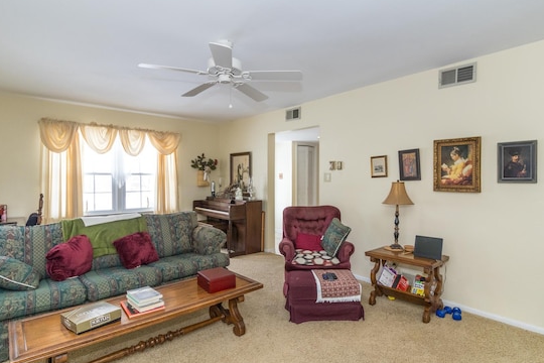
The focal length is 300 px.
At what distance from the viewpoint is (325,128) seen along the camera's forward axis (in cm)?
450

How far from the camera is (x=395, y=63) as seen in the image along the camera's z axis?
3.16 m

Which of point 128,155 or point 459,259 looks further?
point 128,155

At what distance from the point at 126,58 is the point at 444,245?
3.89m

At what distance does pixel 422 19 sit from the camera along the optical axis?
2.30 m

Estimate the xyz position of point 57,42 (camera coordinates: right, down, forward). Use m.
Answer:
(-1.91, -1.24, 2.81)

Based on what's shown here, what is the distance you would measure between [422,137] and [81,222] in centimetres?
387

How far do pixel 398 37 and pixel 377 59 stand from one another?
49cm

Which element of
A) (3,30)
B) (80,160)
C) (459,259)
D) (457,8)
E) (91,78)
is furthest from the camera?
(80,160)

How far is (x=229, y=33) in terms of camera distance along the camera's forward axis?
2.56 m

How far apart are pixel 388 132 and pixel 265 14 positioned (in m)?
2.20

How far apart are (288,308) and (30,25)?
11.0 ft

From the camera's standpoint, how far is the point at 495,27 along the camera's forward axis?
2.41 m

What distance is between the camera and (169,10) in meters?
2.23

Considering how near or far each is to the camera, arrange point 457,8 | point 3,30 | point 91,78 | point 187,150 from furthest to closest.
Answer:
point 187,150, point 91,78, point 3,30, point 457,8

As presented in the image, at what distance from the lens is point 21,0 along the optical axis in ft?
7.10

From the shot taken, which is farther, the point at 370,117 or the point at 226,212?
the point at 226,212

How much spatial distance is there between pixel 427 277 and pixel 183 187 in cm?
471

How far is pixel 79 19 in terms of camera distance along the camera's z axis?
240 centimetres

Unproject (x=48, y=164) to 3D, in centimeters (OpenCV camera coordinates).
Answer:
(-339, -25, 478)

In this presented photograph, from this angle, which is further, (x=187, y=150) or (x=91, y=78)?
(x=187, y=150)

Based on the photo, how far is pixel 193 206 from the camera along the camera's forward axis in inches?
248

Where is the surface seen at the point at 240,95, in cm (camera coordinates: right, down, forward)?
(-45, -124, 440)
